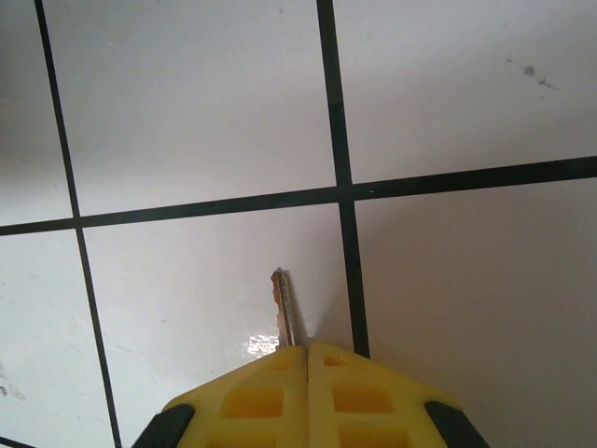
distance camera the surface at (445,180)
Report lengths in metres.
About 0.079 m.
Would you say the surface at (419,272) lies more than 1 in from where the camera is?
yes
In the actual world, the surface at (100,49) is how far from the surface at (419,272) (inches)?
About 4.6 in apart.
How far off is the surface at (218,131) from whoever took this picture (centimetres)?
Close to 10.1 cm.
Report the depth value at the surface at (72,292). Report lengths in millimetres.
That's 138 mm.
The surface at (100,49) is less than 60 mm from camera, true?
no
